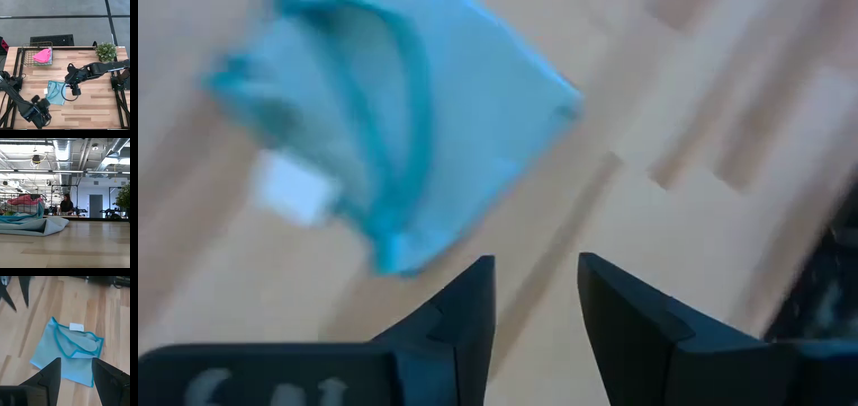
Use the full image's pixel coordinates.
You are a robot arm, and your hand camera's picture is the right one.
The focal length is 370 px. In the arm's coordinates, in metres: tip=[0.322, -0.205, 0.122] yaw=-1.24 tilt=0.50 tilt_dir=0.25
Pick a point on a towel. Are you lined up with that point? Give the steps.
Towel: at (397, 124)
Going straight down, the gripper lands at: (508, 266)
Offset right in the picture ≈ -0.075 m
Offset up in the picture ≈ 0.095 m
Picture right, in the arm's axes = (cos(yaw), sin(yaw)) = (cos(-1.24), sin(-1.24)) = (0.325, -0.946)
Picture up, in the arm's axes = (-sin(yaw), cos(yaw)) = (0.946, 0.325)
Move = offset right × picture right + offset up × picture up = -0.075 × (0.325, -0.946) + 0.095 × (0.946, 0.325) = (0.065, 0.102) m
New position = tip + move = (0.322, -0.205) + (0.065, 0.102) = (0.387, -0.103) m
Distance to move = √(0.065² + 0.102²) = 0.121 m
Lined up (within 0.02 m)? 0.121 ≥ 0.02, so no
